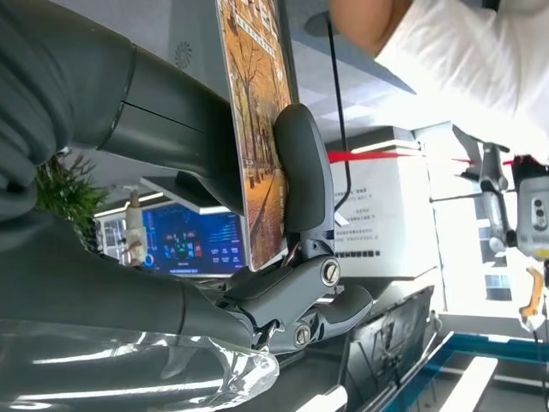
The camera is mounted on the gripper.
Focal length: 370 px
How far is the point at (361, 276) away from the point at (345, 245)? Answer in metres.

0.472

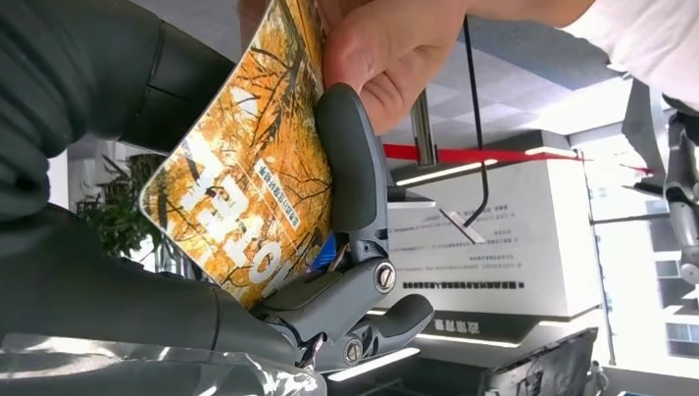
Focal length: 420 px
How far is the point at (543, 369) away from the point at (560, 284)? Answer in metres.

1.810

